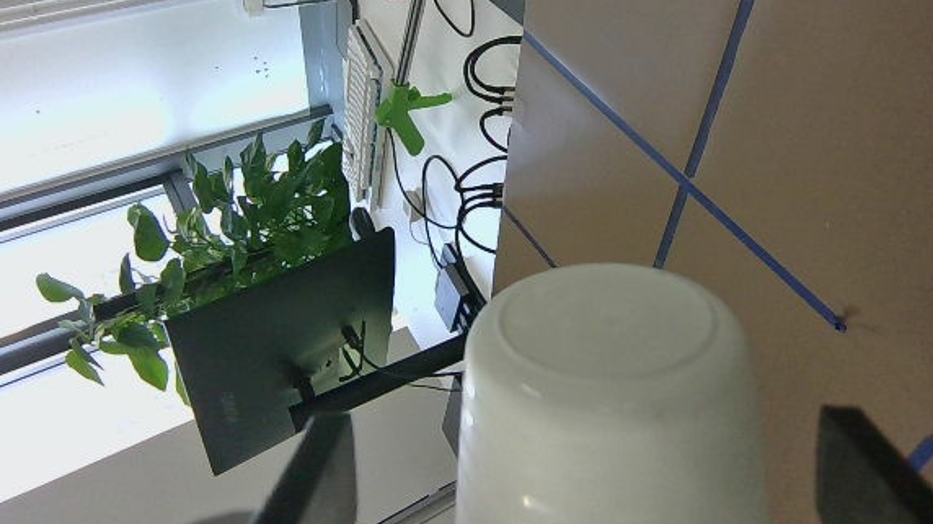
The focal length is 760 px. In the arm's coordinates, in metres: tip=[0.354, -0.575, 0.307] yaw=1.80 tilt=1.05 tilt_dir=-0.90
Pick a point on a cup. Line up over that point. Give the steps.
Cup: pixel (597, 399)
Spot straight below the gripper: (581, 426)
Error right in the image ≈ 0.014 m
Error up in the image ≈ 0.024 m
Image right, in the arm's axes = (cos(yaw), sin(yaw)) = (cos(1.80), sin(1.80)) = (-0.227, 0.974)
Image up, in the arm's axes = (-sin(yaw), cos(yaw)) = (-0.974, -0.227)
Move = error right · image right + error up · image up = 0.014 · (-0.227, 0.974) + 0.024 · (-0.974, -0.227) = (-0.027, 0.008) m
Goal = tip + move = (0.354, -0.575) + (-0.027, 0.008) = (0.327, -0.567) m
Length of the move = √((-0.027)² + 0.008²) = 0.028 m
Lined up before moving (within 0.02 m)? 0.028 ≥ 0.02, so no
